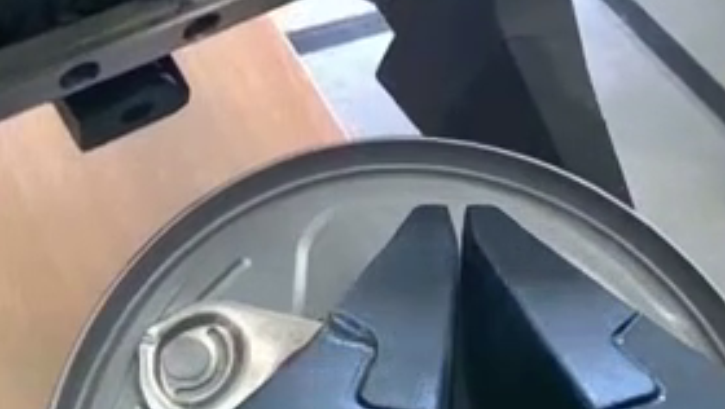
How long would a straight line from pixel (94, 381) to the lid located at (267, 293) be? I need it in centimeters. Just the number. 2.5
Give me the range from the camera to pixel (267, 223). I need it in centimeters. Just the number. 11.9
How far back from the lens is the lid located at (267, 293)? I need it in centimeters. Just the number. 11.5
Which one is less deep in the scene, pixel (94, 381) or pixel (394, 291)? pixel (394, 291)
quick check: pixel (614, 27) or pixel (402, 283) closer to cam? pixel (402, 283)
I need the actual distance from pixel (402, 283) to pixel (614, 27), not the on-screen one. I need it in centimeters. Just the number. 193.9
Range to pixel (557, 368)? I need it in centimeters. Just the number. 6.9
